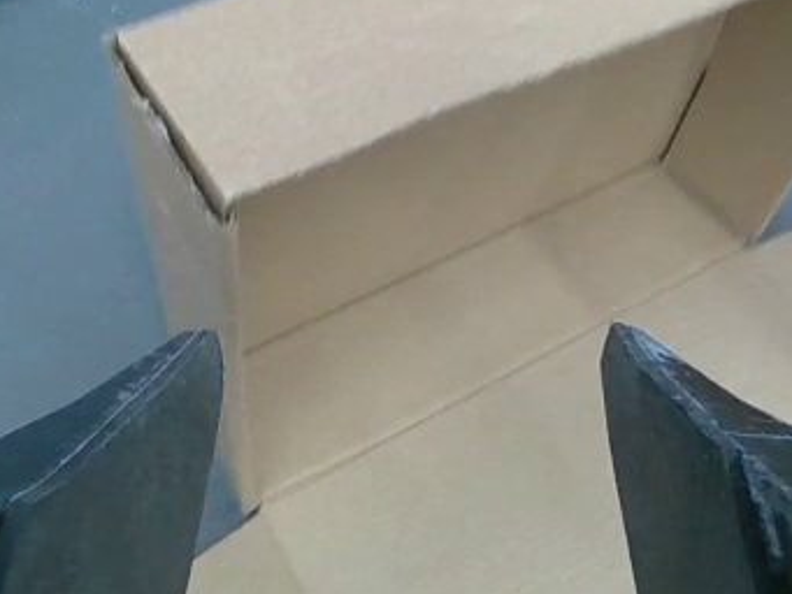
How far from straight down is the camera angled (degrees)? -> 27
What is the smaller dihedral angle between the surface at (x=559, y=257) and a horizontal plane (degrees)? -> 1
